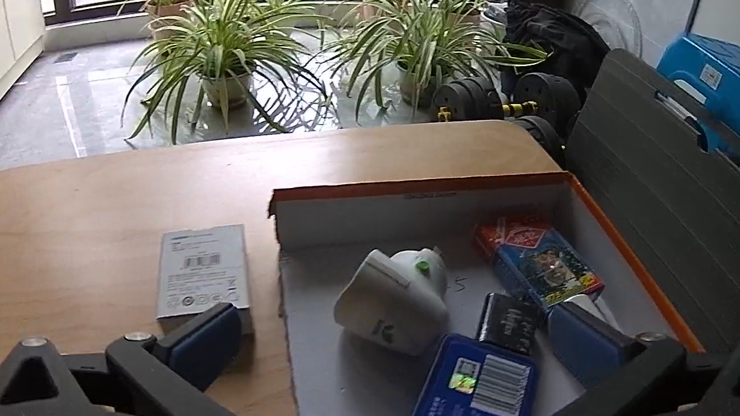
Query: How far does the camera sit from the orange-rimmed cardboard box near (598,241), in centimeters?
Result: Approximately 30.0 centimeters
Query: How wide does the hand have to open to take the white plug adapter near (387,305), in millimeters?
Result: Approximately 55 millimeters
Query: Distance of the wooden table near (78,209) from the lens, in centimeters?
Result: Approximately 31.1 centimeters
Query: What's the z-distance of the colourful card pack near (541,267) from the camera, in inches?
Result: Approximately 11.5 inches
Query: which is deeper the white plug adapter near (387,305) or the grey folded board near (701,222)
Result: The grey folded board
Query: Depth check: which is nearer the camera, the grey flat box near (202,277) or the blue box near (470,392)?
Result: The blue box
